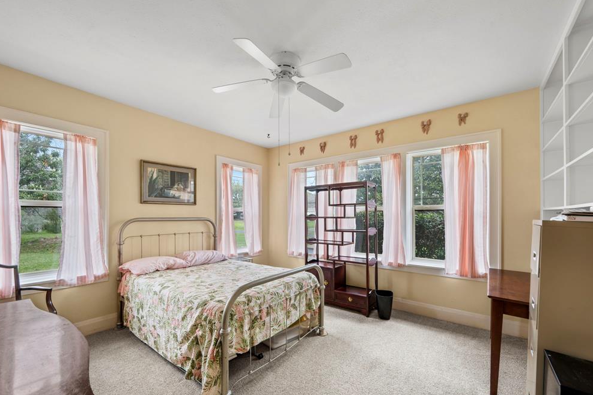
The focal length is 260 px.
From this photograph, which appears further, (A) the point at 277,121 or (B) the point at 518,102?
(A) the point at 277,121

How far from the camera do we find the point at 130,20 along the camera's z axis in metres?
1.84

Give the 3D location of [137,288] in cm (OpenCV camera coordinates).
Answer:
(-169, 96, 272)

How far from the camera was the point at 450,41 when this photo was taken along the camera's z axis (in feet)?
6.91

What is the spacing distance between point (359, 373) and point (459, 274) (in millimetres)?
1893

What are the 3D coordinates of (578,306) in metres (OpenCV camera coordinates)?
(1.32, 0.51, 1.24)

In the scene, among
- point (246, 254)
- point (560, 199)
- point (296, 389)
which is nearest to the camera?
point (296, 389)

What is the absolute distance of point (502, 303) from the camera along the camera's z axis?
1.90m

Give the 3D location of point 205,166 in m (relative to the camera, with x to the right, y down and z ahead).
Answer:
(-1.48, -0.51, 4.21)

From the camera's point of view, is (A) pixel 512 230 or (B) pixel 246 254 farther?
(B) pixel 246 254

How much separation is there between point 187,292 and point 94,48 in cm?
221

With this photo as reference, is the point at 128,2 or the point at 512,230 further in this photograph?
the point at 512,230

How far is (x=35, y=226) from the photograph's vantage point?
2641 millimetres

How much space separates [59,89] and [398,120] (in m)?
4.19

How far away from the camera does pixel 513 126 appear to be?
304 cm

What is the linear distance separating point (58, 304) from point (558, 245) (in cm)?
412

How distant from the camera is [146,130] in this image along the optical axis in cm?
348

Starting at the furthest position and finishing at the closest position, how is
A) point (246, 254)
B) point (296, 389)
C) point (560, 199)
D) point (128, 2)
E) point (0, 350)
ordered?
point (246, 254)
point (560, 199)
point (296, 389)
point (128, 2)
point (0, 350)

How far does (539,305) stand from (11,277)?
13.0ft

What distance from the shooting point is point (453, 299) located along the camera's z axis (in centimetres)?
337

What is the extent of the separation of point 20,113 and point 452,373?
4681 mm

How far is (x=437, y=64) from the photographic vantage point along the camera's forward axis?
2421 millimetres

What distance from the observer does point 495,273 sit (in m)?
2.58
